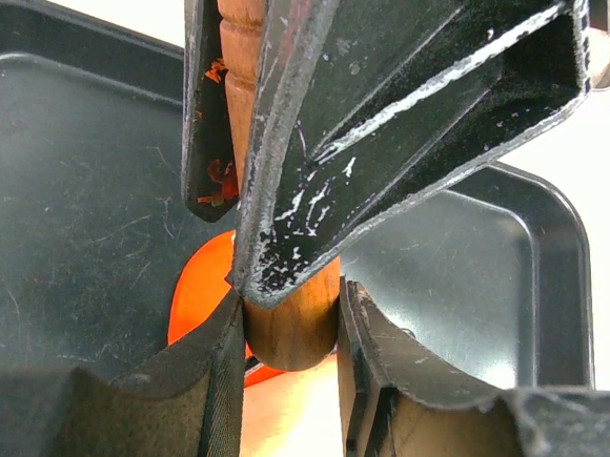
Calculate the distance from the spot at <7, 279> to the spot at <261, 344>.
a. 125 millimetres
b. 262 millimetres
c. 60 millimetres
a. 125 millimetres
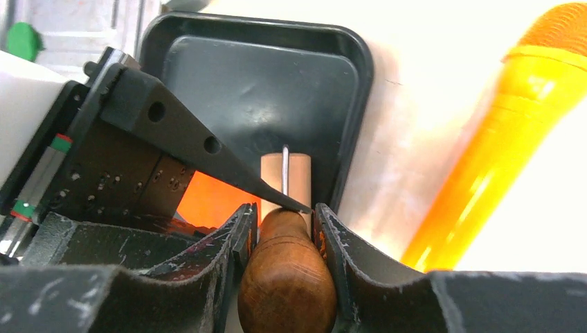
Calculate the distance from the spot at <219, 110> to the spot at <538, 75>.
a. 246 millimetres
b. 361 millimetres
a. 246 millimetres
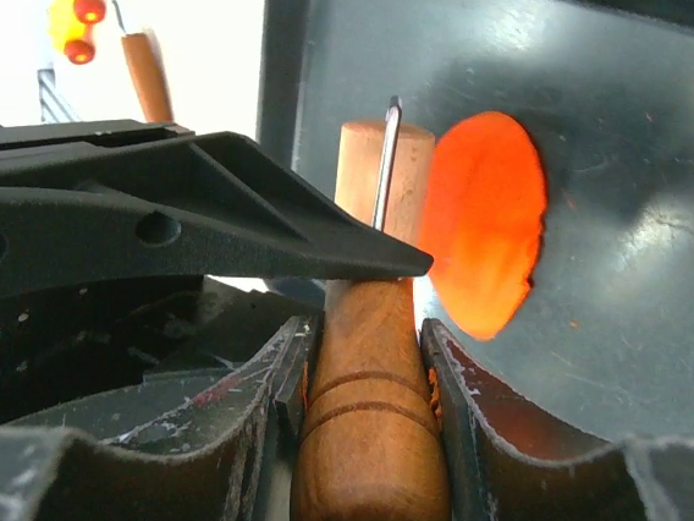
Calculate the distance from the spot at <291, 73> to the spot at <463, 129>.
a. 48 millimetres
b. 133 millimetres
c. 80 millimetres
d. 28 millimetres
b. 133 millimetres
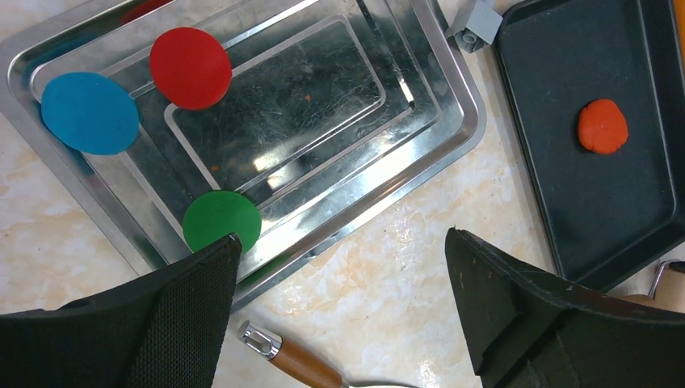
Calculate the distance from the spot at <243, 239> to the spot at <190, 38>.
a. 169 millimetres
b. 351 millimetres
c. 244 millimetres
a. 169 millimetres
